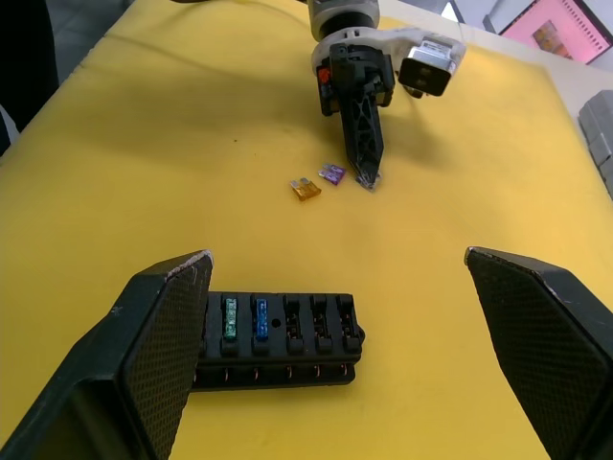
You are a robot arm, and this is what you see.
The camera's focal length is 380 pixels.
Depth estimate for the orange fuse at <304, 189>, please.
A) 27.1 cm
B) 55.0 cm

A

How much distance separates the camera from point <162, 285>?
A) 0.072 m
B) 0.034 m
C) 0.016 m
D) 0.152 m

A

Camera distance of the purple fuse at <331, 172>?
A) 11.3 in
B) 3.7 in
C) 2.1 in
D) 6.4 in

A

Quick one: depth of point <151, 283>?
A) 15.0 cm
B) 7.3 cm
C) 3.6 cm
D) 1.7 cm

B

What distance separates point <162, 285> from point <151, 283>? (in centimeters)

0.3 cm.

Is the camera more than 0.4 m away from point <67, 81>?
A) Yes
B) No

B

